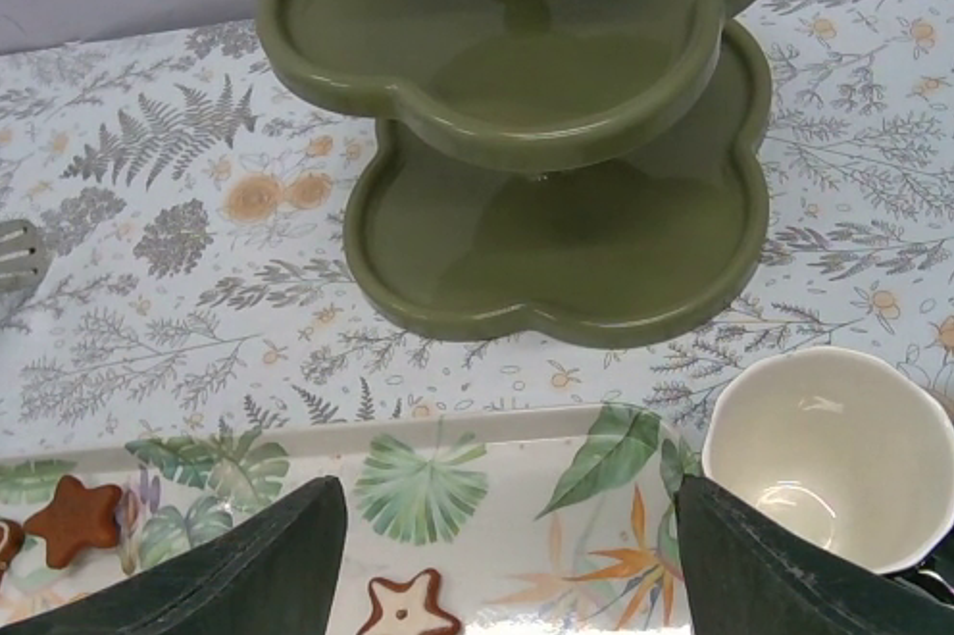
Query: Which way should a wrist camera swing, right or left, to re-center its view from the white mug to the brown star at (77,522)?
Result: Left
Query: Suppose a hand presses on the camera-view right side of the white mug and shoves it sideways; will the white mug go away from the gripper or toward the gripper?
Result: Toward the gripper
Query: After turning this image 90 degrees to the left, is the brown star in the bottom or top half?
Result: Bottom
